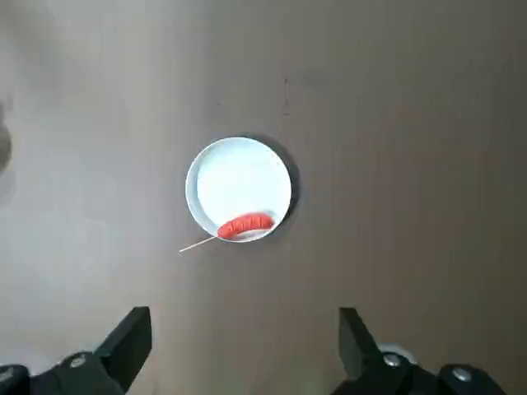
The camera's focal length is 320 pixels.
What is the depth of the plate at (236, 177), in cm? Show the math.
Physical size ≈ 18.6 cm
Opposite edges: (185, 189), (291, 189)
Size in the image = 291 - 185 = 106 px
Distance from the camera = focal length × physical size / size in the image = 320 × 18.6 / 106 = 56.2 cm
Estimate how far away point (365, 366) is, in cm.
9.9
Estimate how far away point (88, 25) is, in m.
0.543
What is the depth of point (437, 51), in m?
0.520
